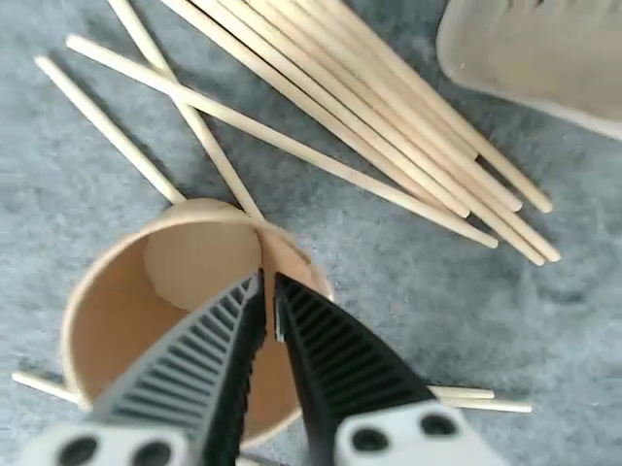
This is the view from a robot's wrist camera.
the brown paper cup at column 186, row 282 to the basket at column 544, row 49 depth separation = 1.1 in
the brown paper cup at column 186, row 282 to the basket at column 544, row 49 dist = 7.2 in
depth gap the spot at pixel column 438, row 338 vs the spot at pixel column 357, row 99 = 2.2 in
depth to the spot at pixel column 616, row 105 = 7.4 in
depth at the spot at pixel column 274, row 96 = 7.2 in
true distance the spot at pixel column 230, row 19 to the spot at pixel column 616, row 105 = 6.5 in
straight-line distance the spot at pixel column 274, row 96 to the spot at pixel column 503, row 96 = 3.8 in
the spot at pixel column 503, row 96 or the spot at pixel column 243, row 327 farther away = the spot at pixel column 503, row 96
